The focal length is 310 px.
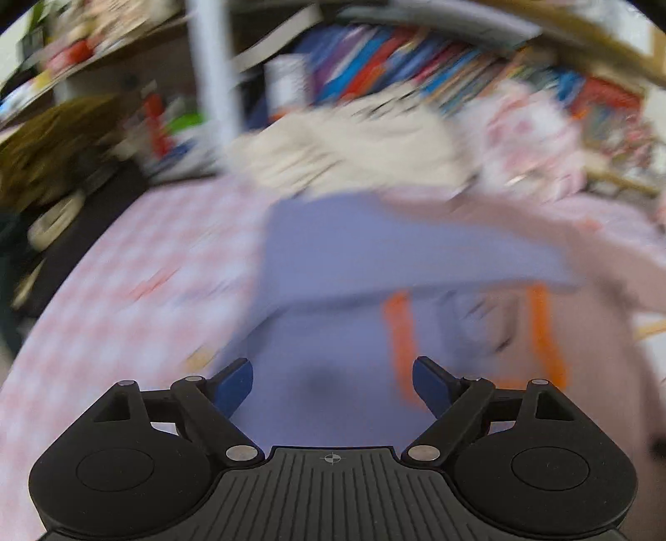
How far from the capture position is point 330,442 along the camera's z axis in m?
0.162

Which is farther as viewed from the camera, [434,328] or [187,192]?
[187,192]

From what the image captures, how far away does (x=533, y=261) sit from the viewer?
25.5 centimetres

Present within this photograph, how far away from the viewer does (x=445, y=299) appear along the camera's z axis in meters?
0.229

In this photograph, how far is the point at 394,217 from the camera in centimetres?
33.0

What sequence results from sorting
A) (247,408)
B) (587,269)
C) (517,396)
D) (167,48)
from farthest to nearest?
1. (167,48)
2. (587,269)
3. (247,408)
4. (517,396)

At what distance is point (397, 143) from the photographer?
0.403m

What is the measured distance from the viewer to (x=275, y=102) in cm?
41.2

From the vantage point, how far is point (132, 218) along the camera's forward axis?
0.405 metres

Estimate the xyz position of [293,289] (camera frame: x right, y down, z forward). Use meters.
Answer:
(-0.033, 0.003, 0.251)

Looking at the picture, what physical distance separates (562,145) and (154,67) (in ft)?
2.903

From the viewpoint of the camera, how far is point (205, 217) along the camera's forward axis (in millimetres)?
379

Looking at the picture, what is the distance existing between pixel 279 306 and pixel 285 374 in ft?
0.198

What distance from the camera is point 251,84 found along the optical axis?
0.459 metres

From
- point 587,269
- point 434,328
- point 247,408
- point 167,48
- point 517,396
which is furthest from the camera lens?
point 167,48

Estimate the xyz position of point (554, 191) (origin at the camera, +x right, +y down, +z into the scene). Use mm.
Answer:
(338, -146, 373)

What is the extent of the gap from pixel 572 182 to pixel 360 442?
1.637ft

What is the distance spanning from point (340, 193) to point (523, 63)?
0.443 meters

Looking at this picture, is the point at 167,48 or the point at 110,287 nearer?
the point at 110,287

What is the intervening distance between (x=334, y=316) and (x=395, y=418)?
90 millimetres

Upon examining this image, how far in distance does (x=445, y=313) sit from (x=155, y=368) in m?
0.228

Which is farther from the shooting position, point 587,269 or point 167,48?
point 167,48

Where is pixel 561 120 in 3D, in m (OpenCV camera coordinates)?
(0.324, -0.237, 0.306)
